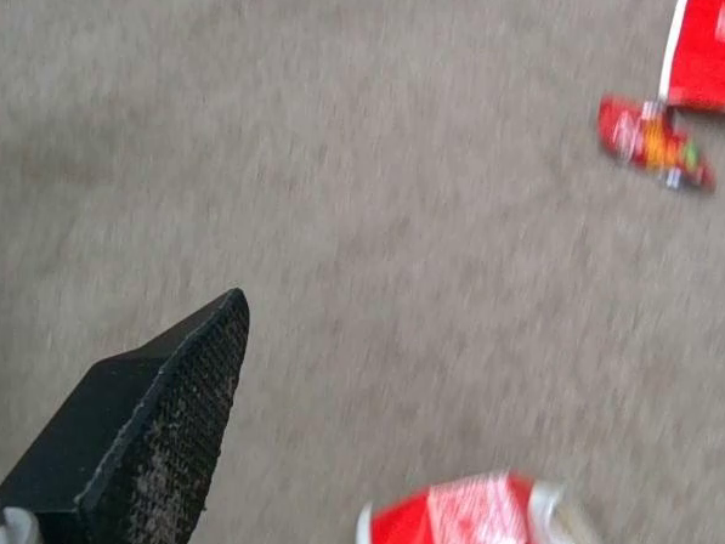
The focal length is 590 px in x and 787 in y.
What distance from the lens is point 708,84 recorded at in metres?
0.35

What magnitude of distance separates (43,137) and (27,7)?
0.11m

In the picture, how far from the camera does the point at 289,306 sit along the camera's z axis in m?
0.30

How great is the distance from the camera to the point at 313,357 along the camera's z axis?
28.8 cm

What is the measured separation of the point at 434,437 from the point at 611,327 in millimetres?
101

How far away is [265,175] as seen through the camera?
1.140 ft

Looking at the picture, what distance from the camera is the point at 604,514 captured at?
0.24 meters

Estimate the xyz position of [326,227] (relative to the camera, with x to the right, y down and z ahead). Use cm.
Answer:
(-1.9, -1.8, 32.5)

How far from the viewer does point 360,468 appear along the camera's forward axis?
0.26 m

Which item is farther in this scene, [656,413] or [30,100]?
[30,100]

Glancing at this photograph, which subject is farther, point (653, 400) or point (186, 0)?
point (186, 0)

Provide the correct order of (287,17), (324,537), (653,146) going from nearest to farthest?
1. (324,537)
2. (653,146)
3. (287,17)

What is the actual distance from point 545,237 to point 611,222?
0.04 m

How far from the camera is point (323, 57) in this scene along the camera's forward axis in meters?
0.40

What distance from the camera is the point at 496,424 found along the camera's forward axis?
26.6cm

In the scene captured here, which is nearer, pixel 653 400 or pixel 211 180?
pixel 653 400

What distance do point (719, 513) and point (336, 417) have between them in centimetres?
17.3

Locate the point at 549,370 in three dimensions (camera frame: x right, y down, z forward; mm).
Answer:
(91, 36, 276)

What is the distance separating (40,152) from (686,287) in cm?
37.0

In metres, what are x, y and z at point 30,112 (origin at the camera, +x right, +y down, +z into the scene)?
(-0.200, -0.073, 0.388)

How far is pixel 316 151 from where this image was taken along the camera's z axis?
35.3 cm

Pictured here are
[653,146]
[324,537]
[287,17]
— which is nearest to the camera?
[324,537]

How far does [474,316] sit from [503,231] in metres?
0.04
